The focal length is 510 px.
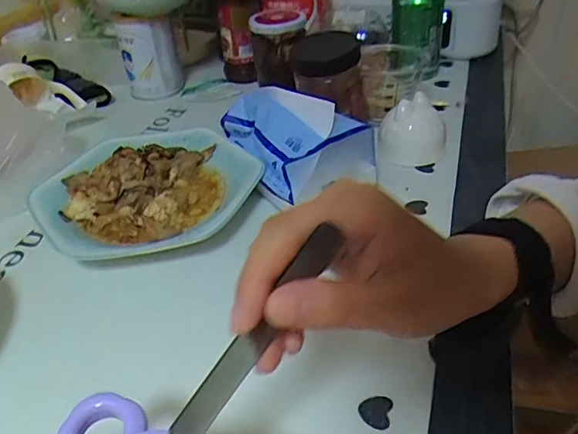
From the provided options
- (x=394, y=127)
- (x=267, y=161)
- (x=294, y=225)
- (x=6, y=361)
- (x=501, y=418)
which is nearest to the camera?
(x=294, y=225)

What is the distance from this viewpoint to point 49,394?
39.0cm

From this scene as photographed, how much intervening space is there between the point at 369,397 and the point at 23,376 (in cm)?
26.1

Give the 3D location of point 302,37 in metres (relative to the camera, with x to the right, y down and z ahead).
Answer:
(0.015, -0.204, 0.579)

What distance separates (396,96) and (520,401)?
1.497 feet

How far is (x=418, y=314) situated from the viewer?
0.664 ft

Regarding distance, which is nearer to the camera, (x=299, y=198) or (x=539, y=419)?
(x=299, y=198)

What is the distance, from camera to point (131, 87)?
0.697 meters

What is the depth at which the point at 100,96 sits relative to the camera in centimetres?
68.5

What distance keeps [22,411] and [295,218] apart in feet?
1.036

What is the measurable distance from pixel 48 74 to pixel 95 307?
45.3 centimetres

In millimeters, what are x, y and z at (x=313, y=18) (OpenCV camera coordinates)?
(34, -270, 696)

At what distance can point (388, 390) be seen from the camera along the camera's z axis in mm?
310

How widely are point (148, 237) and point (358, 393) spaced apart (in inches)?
8.69

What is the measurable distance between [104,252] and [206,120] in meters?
0.305

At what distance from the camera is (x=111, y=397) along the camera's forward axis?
9.31 inches

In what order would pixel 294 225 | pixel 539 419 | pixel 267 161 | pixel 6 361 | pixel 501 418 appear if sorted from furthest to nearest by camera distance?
pixel 539 419 > pixel 267 161 > pixel 6 361 > pixel 501 418 > pixel 294 225

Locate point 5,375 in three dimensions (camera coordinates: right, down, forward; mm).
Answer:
(-213, 119, 382)

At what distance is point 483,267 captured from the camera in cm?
23.9

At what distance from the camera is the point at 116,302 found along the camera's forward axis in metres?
0.399

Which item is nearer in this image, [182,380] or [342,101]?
[182,380]

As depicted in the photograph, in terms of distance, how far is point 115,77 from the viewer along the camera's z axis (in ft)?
2.318

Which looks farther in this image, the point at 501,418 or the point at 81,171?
the point at 81,171
